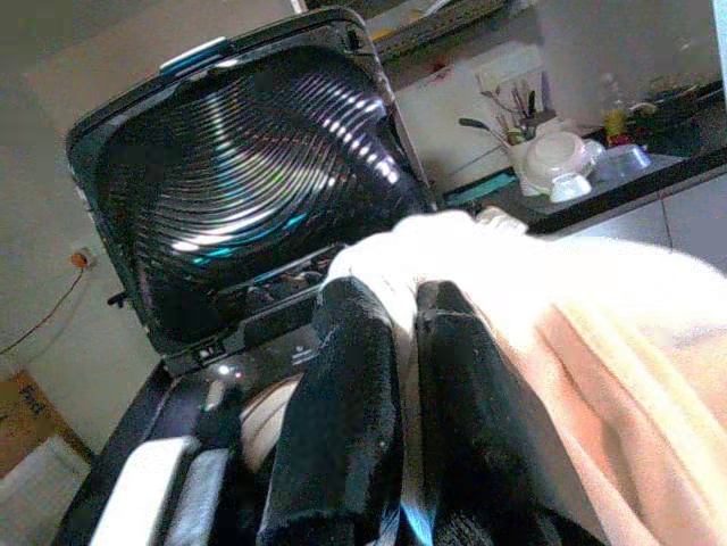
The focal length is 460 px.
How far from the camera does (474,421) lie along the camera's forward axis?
0.201ft

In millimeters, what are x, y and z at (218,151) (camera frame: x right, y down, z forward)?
(-209, -166, 661)

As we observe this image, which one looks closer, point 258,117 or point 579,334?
point 579,334

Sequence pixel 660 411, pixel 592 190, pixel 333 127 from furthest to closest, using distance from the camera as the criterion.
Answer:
pixel 592 190, pixel 333 127, pixel 660 411

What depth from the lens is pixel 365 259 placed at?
0.098 metres

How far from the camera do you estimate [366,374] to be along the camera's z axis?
66mm

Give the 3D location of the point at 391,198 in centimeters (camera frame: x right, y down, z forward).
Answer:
(4.0, -10.0, 67.3)

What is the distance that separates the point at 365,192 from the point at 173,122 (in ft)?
0.963

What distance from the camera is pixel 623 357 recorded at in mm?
87

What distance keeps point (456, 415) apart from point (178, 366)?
865 mm

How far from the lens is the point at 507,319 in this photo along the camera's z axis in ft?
0.320

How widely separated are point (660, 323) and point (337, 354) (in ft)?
0.245

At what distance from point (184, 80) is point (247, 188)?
0.173 meters

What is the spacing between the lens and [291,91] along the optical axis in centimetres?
64.7

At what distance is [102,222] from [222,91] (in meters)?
0.271

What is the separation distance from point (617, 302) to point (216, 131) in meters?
0.649

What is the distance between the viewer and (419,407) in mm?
74

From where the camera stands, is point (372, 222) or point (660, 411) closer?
point (660, 411)

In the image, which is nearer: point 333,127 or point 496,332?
point 496,332

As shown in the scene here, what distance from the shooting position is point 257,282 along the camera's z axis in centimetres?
75.4

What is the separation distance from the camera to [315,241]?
700 mm

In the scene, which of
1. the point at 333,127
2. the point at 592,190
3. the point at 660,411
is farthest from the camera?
the point at 592,190

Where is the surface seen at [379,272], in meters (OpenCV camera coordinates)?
(0.003, 0.001, 0.095)
